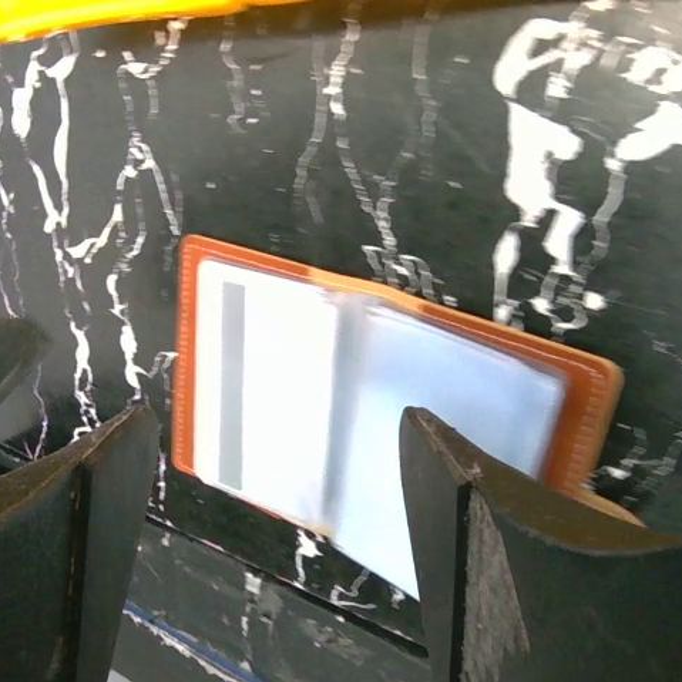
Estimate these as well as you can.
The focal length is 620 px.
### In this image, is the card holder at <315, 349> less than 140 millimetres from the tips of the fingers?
yes

